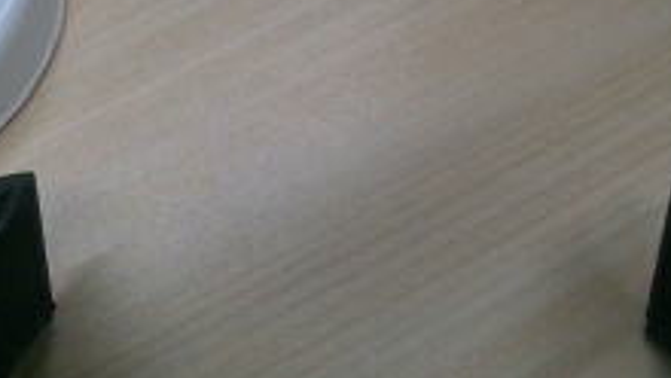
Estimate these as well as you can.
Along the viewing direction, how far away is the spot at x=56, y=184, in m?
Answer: 0.108 meters
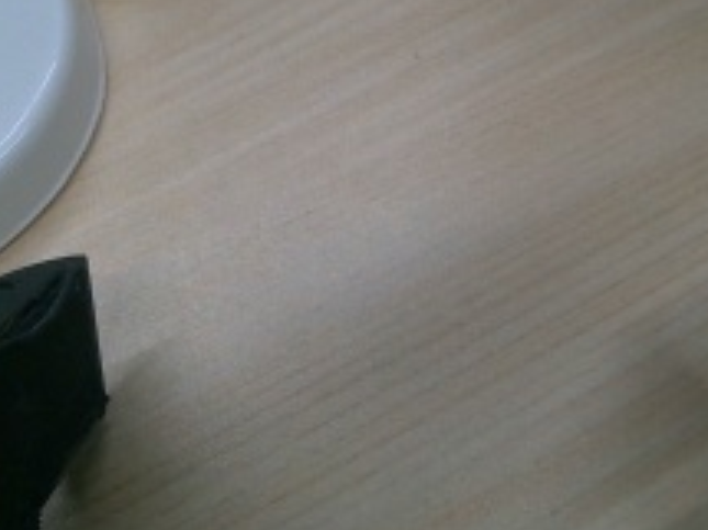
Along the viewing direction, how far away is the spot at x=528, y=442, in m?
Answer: 0.099 meters
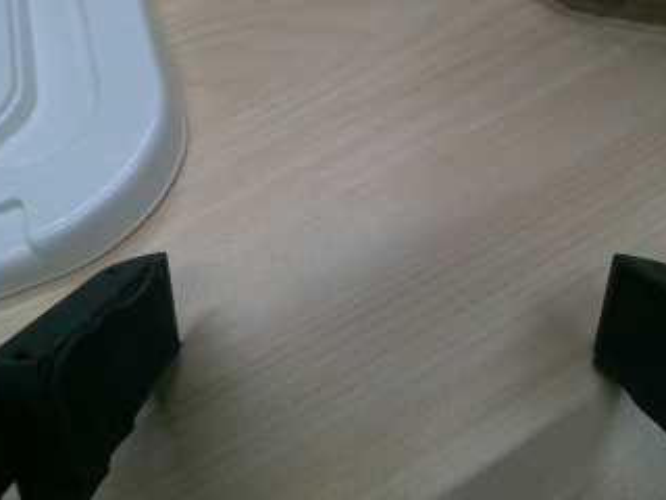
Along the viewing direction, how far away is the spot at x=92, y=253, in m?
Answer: 0.108 meters
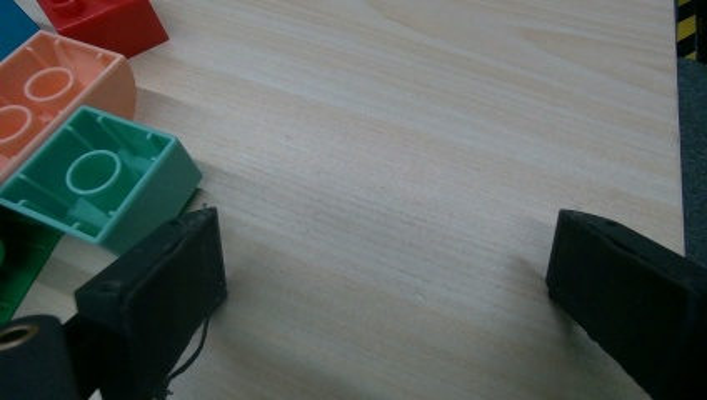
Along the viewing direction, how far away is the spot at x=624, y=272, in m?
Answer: 0.065 meters
